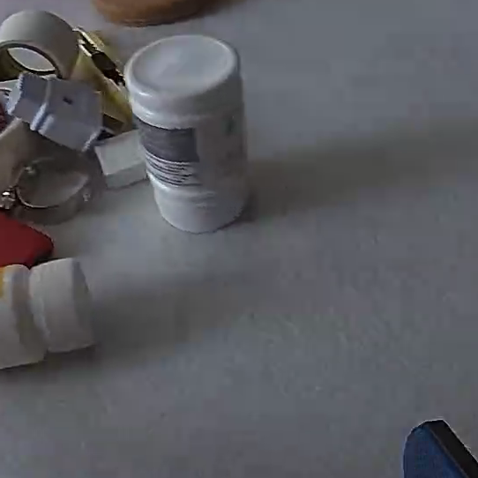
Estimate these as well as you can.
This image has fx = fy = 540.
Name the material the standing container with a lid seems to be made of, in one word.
Plastic

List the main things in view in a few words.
Two white bottles, tape roll, metal ring-shaped clamp, red object, small clutter

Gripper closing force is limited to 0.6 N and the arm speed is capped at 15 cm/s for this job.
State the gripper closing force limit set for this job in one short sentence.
The gripper closing force is limited to 0.6 N.

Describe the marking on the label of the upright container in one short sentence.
The label has a dark grey rectangle with lines of small print below it.

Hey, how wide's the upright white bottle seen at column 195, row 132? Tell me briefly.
My estimate is 3.6 centimeters.

